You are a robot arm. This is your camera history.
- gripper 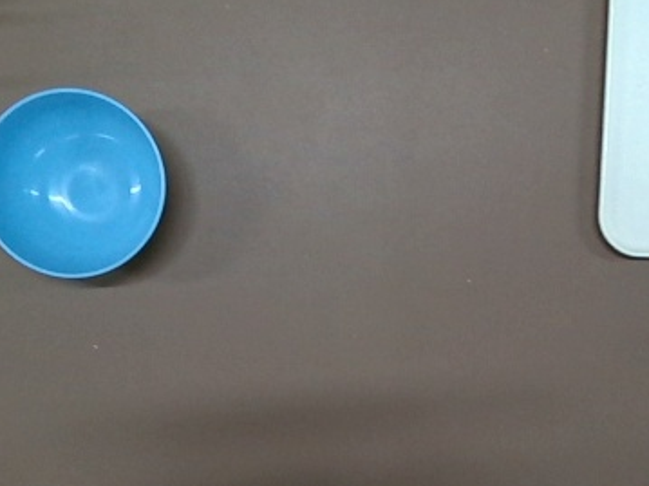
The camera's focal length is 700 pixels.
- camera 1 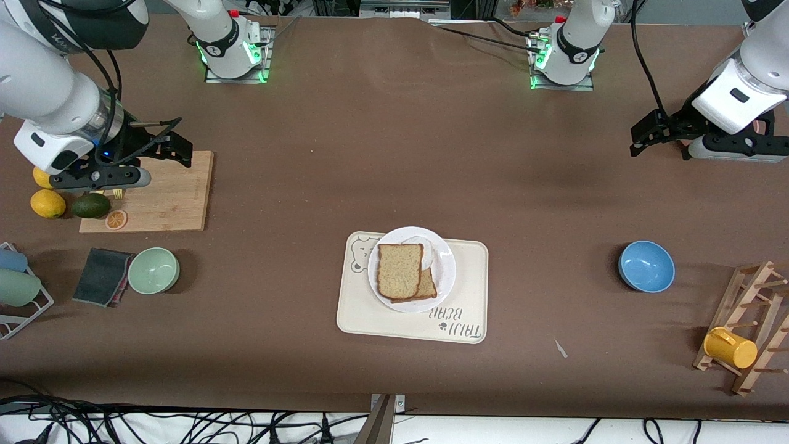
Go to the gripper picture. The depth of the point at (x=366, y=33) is 56 cm.
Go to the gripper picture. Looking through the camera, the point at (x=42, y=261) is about 53 cm away.
